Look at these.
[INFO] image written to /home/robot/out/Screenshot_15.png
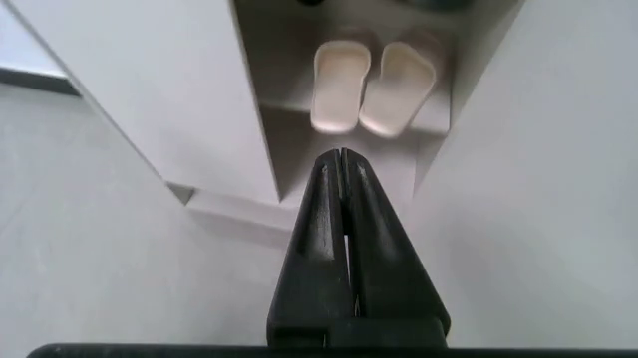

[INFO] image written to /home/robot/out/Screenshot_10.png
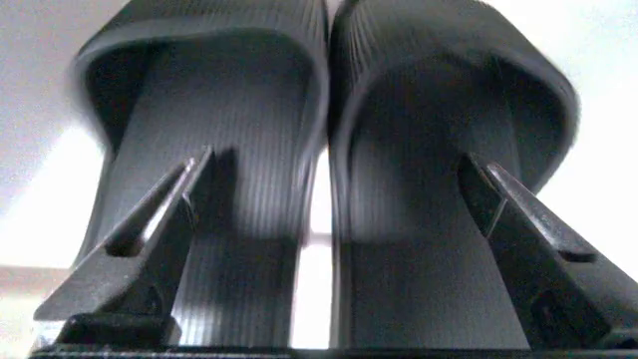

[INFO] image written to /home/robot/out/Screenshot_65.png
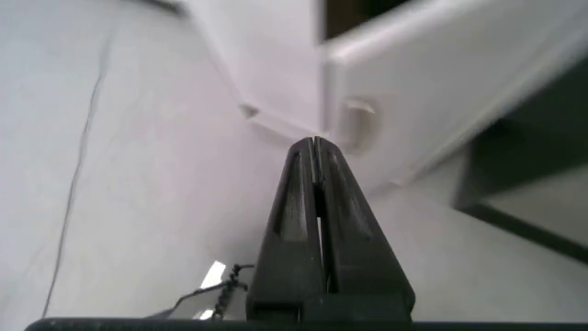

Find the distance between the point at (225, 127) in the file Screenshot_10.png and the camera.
5.6 inches, roughly.
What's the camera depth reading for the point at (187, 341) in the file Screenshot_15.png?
The depth is 25.4 inches.
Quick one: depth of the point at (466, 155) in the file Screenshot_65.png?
Looks like 33.6 inches.
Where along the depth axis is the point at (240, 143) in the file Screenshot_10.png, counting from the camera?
Approximately 5.5 inches.
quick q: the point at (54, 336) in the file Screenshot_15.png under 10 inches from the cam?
no
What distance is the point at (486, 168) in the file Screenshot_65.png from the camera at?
About 29.5 inches from the camera.
